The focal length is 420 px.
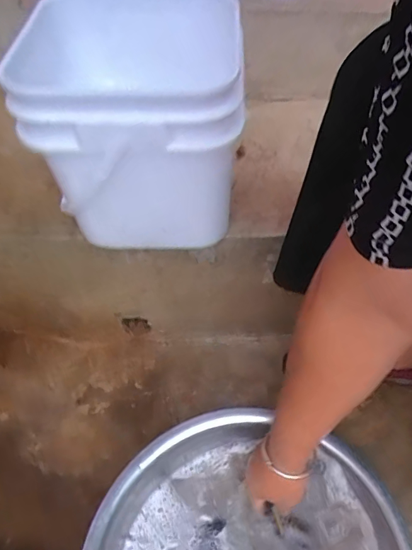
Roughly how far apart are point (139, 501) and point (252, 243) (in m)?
0.35

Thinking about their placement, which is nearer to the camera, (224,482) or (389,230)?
(389,230)

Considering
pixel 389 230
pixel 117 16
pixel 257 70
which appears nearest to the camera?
pixel 389 230

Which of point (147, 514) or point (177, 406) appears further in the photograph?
point (177, 406)

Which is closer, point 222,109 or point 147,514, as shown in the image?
point 222,109

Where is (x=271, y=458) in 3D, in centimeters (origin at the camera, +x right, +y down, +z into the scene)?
(6.8, 19.0, 42.3)

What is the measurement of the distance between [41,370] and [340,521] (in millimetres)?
519

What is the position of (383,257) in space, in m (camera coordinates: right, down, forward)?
(0.108, -0.010, 0.252)

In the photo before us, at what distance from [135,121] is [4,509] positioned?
53.8 centimetres

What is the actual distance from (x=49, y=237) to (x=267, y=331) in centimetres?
35.5

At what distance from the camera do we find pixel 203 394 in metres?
0.67

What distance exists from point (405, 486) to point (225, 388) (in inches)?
11.55

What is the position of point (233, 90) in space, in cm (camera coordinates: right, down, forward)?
(2.4, -15.3, 36.3)

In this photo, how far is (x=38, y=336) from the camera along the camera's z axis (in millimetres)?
752

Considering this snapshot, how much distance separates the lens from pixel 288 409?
357 millimetres

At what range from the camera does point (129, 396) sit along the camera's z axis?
0.68 metres

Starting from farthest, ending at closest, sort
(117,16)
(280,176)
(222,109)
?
(280,176) → (117,16) → (222,109)

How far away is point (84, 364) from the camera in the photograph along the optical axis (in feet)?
2.37

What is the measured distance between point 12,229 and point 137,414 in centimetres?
32.2

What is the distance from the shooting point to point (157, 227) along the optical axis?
480 mm

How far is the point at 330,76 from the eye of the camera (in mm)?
674

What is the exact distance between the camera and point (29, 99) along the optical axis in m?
0.36

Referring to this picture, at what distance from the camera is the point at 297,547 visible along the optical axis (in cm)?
47.1
